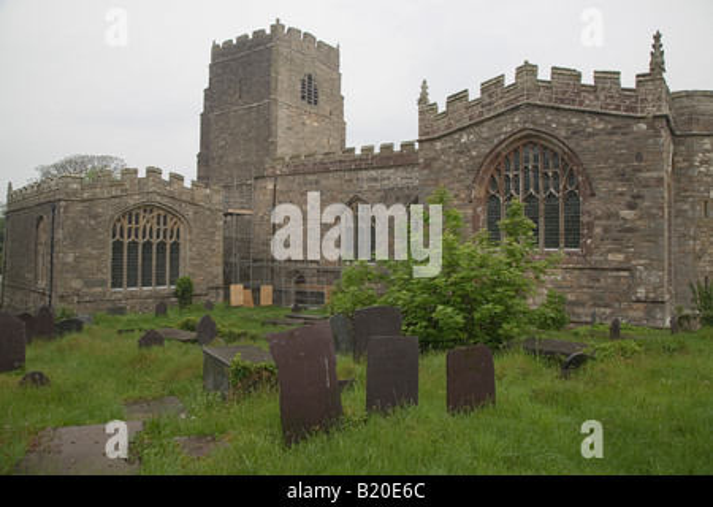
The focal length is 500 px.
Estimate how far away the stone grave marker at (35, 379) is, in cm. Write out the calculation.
Opposite edges: (20, 381), (50, 381)
Physical size parallel to the image plane ≈ 37.8 cm
Size in the image = 50 − 20 = 30 px
Depth = focal length × physical size / size in the image = 500 × 37.8 / 30 = 630.0 cm
